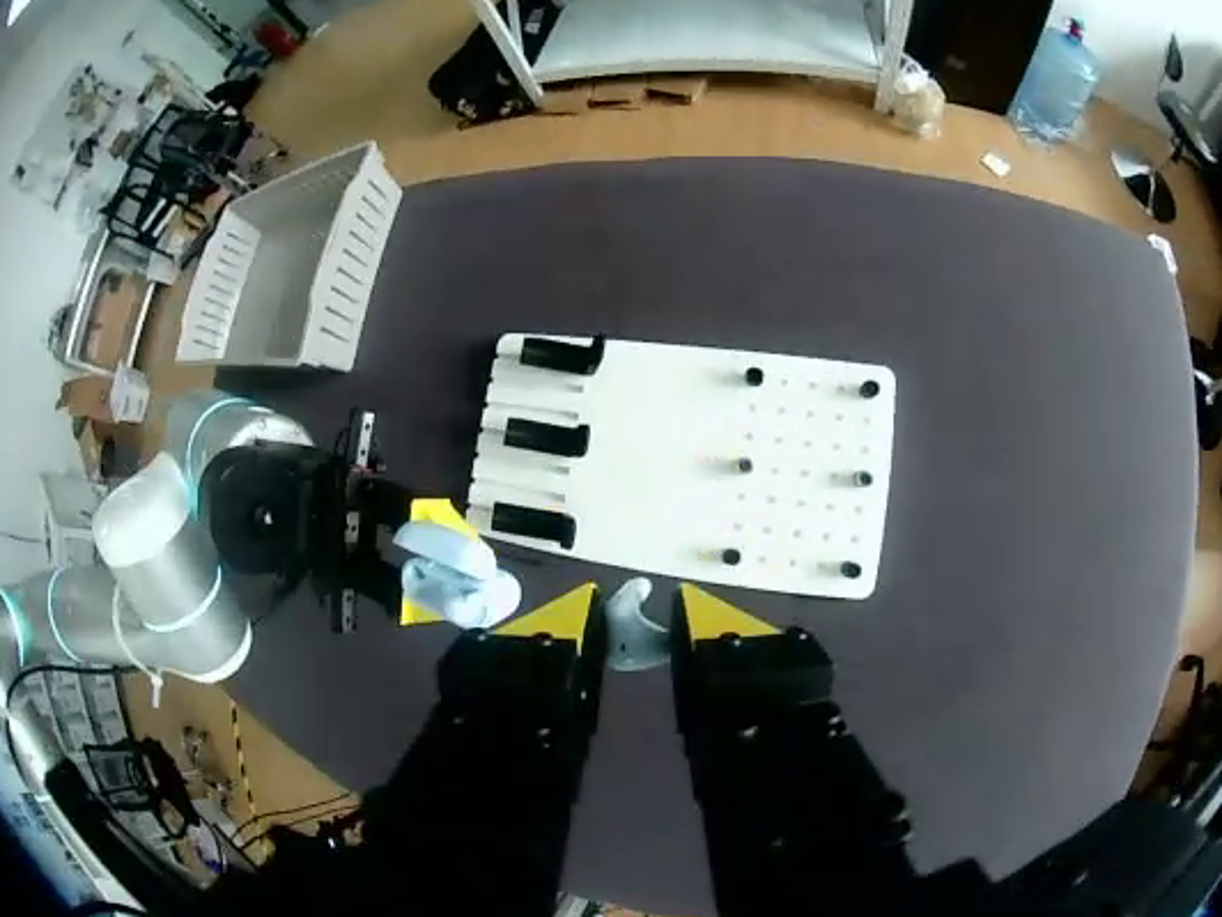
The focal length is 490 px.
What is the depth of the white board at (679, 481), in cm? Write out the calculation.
Physical size ≈ 15.8 cm
Edges: (670, 575), (694, 347)
Size in the image = √((694 − 670)² + (575 − 347)²) = 229 px
Depth = focal length × physical size / size in the image = 490 × 15.8 / 229 = 33.8 cm
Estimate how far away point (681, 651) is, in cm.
9.3
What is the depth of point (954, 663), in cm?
26.6
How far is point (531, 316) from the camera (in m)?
0.379
